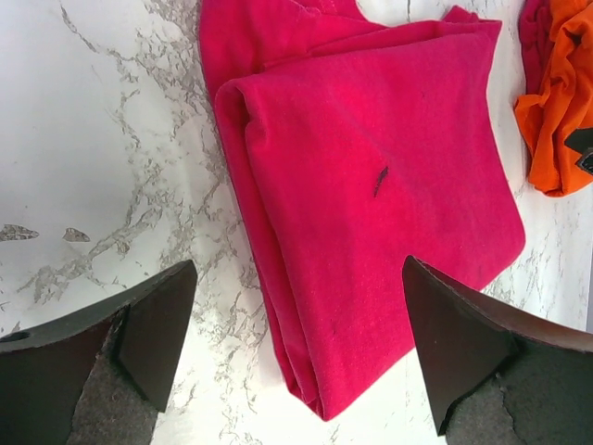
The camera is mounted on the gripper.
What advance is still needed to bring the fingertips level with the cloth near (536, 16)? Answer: 31.0 centimetres
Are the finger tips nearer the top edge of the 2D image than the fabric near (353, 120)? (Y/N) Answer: N
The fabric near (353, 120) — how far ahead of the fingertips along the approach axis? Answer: 8.2 centimetres
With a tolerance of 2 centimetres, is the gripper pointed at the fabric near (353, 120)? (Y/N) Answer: N
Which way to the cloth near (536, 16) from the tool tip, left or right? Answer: right
